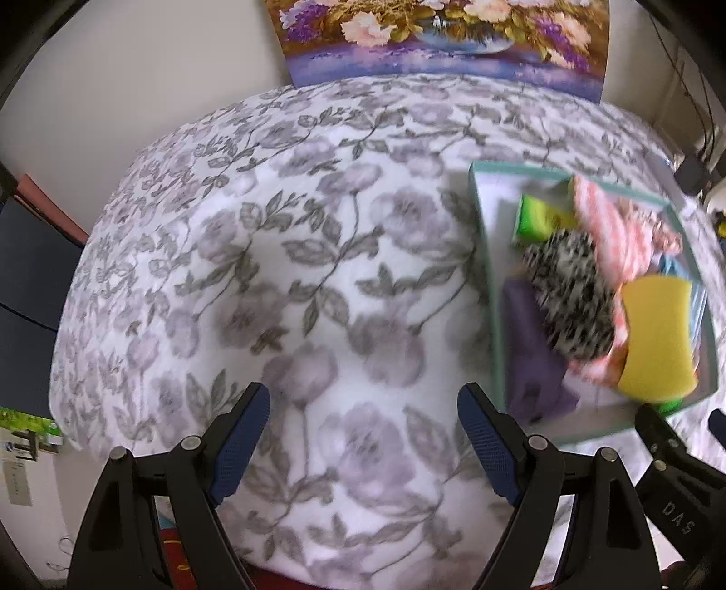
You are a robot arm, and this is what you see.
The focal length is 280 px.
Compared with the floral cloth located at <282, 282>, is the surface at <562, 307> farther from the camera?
No.
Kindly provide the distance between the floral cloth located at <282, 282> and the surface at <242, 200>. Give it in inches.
5
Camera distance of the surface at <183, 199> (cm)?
32
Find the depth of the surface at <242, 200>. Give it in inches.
11
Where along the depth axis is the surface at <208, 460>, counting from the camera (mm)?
63
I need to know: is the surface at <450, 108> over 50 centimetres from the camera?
No.
